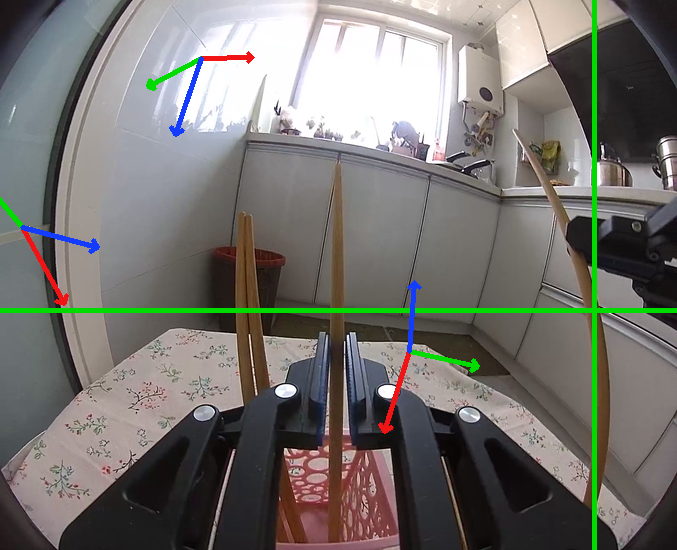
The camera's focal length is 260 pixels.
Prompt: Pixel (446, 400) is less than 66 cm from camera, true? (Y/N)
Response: Y

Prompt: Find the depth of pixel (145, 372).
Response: Depth: 25.1 cm.

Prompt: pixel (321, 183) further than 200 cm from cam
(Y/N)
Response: N

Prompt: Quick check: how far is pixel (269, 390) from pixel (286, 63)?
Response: Best guess: 166.1 cm.

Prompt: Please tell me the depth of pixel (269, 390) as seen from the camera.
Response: 7.7 cm from the camera.

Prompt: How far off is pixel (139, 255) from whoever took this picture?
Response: Estimated at 44.7 cm.

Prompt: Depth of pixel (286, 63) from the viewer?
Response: It's 111.0 cm away.

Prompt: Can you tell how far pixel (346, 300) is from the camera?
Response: Maybe 114.5 cm.

